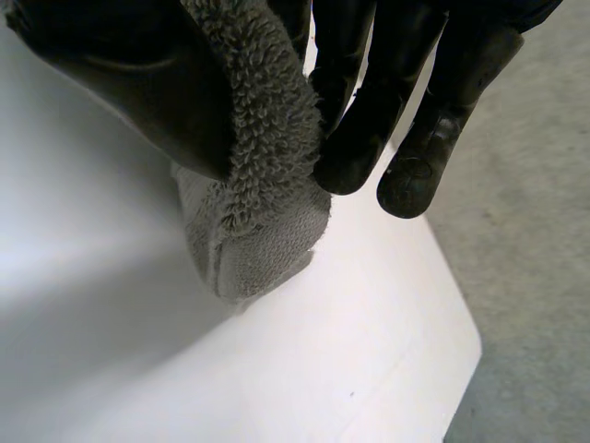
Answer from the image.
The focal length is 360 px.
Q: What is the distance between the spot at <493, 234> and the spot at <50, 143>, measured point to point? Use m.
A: 0.687 m
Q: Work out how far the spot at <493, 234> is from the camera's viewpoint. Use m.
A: 0.667 m
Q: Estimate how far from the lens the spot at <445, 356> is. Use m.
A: 0.584 m
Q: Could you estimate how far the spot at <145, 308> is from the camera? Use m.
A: 0.279 m
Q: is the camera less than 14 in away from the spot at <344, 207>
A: no
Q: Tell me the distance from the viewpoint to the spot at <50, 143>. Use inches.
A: 10.7 in
